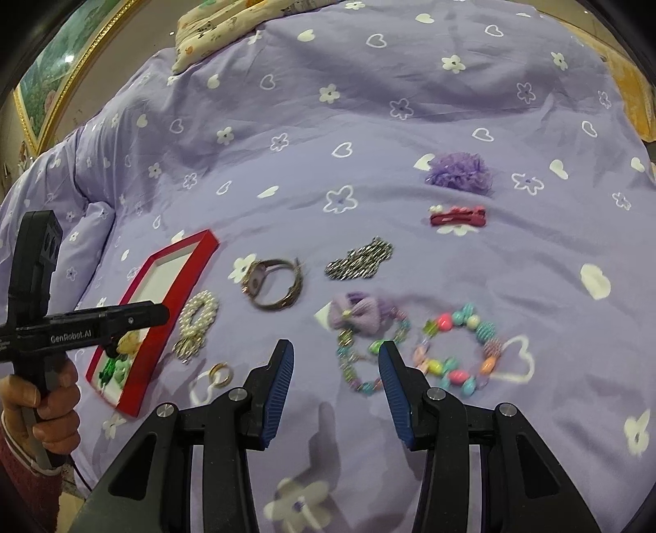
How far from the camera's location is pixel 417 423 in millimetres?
68

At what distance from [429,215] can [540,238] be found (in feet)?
0.391

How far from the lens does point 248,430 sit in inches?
2.55

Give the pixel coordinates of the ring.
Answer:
[222, 373]

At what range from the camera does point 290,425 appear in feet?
0.498

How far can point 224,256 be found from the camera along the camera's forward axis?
0.329m

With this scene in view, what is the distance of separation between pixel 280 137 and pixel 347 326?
0.428 m

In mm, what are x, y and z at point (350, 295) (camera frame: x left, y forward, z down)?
(-14, 209, 11)

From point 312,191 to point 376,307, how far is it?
22.3cm

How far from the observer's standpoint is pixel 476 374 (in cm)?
13.1

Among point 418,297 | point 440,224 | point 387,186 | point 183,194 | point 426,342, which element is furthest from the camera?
point 183,194

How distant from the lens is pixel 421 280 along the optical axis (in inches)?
7.77

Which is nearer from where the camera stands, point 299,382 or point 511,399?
point 511,399

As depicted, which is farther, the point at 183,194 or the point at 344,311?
the point at 183,194

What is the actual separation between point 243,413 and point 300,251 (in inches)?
8.53

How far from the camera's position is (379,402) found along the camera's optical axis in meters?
0.148

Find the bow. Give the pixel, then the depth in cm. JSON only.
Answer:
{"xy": [361, 316], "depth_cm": 18.0}

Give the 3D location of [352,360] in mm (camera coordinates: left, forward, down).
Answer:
(-14, 176, 56)

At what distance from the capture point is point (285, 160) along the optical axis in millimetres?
421
